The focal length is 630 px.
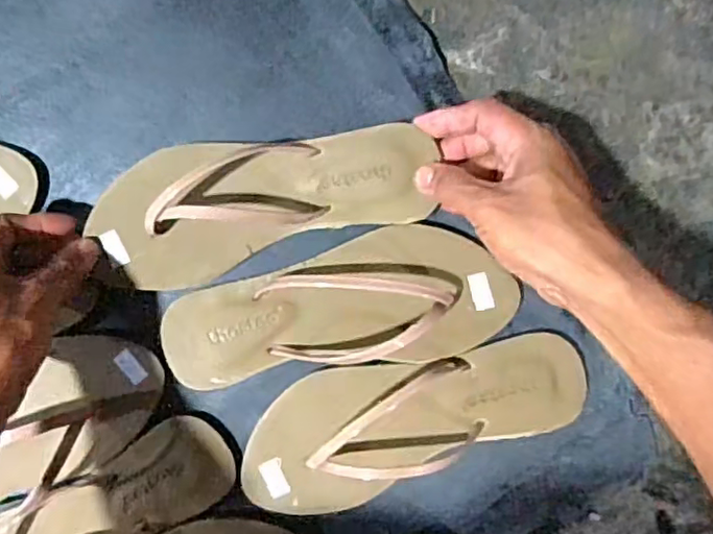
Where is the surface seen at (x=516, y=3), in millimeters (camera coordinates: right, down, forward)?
(107, -182, 450)

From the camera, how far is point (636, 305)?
13.03 inches

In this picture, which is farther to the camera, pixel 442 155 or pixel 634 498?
pixel 634 498

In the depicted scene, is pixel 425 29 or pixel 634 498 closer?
pixel 425 29

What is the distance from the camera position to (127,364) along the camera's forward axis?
0.424 meters

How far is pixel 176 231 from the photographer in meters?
0.419

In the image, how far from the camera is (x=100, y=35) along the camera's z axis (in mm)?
419

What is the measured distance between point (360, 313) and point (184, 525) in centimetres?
19.4

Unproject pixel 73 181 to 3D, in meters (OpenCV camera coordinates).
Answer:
(-0.200, -0.060, 0.421)

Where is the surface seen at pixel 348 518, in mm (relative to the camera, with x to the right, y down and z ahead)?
(-9, 181, 467)

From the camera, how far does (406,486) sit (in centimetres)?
46.6

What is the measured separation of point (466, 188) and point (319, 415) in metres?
0.183

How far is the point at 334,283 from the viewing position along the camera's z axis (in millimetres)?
431

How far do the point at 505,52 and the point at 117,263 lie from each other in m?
0.304

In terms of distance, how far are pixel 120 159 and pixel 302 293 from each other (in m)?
0.159

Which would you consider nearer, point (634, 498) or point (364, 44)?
point (364, 44)

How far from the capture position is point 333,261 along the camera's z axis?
1.431 feet

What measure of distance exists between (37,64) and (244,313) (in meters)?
0.229

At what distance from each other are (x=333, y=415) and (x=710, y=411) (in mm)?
220

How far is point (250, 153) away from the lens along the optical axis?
41.7 centimetres

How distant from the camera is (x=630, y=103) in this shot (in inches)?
18.35
